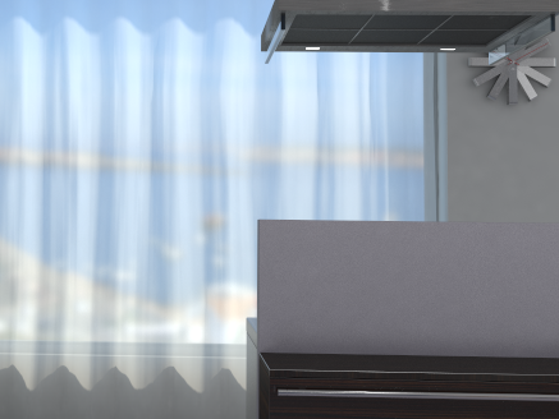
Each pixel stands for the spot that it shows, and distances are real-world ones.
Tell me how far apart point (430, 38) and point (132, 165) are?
264cm

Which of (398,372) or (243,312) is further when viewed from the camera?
(243,312)

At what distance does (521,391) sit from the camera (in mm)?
3454

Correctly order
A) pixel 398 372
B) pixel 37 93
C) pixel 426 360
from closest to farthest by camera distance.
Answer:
pixel 398 372, pixel 426 360, pixel 37 93

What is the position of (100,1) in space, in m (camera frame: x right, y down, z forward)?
(-1.08, -1.26, 6.74)

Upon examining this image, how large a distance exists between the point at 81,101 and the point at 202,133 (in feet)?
2.49

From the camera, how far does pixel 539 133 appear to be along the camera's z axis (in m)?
6.90

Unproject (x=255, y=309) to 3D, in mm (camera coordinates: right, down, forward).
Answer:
(-148, 589, 6758)

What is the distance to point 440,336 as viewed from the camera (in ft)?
12.9

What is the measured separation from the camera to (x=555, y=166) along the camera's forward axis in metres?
6.90

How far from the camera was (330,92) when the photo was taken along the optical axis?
22.6 feet

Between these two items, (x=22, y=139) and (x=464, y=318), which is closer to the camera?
(x=464, y=318)

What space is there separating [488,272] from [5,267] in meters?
3.63

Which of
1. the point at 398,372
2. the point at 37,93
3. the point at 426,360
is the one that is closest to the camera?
the point at 398,372

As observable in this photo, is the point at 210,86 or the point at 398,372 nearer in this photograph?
the point at 398,372

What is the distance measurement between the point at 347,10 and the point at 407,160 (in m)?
2.97

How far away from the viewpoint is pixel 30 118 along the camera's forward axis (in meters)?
6.73

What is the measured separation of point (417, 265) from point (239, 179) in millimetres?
3007

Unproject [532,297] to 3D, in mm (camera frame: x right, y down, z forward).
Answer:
(834, 287, 3946)

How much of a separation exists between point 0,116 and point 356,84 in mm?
2149

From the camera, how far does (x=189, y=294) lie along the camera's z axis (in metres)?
6.77

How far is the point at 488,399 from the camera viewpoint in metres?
3.40

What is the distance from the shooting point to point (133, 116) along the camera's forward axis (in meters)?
6.78
